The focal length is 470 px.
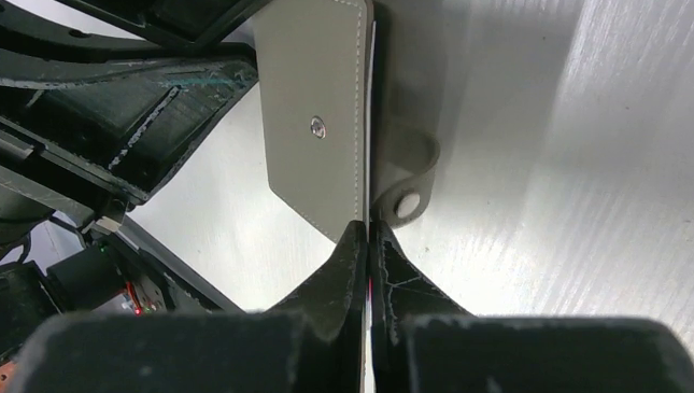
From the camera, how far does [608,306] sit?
15.7 centimetres

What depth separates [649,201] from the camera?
0.132 metres

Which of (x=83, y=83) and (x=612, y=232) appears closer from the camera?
(x=612, y=232)

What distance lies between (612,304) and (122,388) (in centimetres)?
16.4

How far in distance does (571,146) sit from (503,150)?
0.023 meters

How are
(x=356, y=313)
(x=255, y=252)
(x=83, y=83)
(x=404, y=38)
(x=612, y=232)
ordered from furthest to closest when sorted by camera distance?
(x=255, y=252), (x=83, y=83), (x=404, y=38), (x=612, y=232), (x=356, y=313)

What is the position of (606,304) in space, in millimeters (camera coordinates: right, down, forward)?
(90, 37, 157)

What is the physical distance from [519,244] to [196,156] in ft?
0.733

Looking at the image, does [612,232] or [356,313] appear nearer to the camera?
[356,313]

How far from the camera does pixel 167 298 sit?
0.475 m

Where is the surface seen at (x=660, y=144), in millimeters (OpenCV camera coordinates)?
(87, -14, 123)

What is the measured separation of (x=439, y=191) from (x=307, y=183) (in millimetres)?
53

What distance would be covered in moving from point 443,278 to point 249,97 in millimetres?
134

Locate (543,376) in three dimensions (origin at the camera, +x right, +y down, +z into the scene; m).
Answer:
(0.013, 0.012, 0.031)

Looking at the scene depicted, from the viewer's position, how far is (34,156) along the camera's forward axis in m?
0.197

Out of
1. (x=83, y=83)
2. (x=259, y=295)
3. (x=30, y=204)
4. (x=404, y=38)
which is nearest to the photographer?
(x=404, y=38)

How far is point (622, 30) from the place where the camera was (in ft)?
0.382

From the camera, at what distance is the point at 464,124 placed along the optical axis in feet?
0.534

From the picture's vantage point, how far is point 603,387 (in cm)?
3.1

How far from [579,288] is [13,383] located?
0.166 metres

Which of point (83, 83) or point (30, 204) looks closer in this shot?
point (83, 83)

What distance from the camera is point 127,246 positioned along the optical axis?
49.3cm

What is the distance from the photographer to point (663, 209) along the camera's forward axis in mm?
130
